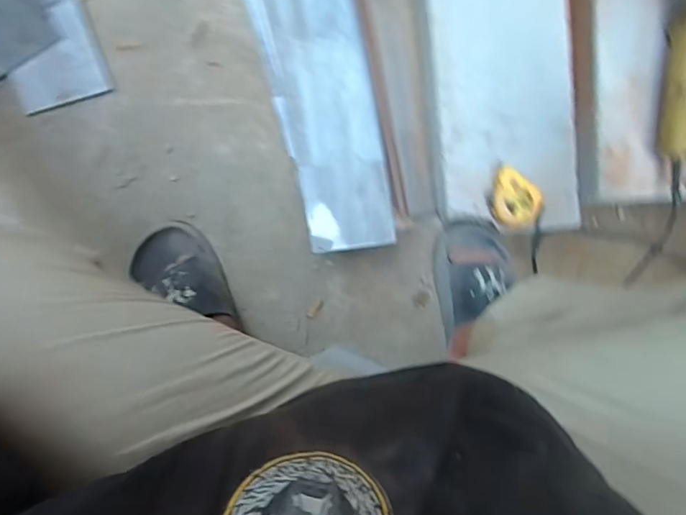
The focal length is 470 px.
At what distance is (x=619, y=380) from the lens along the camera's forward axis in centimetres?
39.0

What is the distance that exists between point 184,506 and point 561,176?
0.62 metres

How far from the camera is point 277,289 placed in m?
0.73

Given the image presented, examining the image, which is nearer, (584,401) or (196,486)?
(196,486)

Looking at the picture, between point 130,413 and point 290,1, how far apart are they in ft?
1.81

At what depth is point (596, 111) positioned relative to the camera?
662 millimetres

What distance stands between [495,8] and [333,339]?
0.53 m

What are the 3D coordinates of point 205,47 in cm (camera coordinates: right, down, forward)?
(-19.0, -29.6, 71.1)

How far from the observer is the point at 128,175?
0.71m

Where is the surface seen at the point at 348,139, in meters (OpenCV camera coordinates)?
(0.011, -0.158, 0.646)

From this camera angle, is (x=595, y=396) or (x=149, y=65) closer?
(x=595, y=396)

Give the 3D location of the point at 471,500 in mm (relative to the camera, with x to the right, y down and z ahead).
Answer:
(70, 131, 240)

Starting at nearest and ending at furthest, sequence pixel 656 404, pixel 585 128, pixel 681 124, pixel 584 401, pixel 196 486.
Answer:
pixel 196 486 → pixel 656 404 → pixel 584 401 → pixel 681 124 → pixel 585 128

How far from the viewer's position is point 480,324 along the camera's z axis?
617 millimetres

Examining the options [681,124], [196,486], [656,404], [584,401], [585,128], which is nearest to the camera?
[196,486]

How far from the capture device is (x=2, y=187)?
706 millimetres

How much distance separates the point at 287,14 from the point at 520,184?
1.264 ft

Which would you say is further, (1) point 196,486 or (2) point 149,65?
(2) point 149,65

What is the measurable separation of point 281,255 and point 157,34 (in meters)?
0.35

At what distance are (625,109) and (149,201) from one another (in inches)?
27.50

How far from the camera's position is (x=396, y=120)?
2.076 feet

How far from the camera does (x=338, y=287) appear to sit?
72.9 centimetres

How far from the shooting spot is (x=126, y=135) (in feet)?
2.31
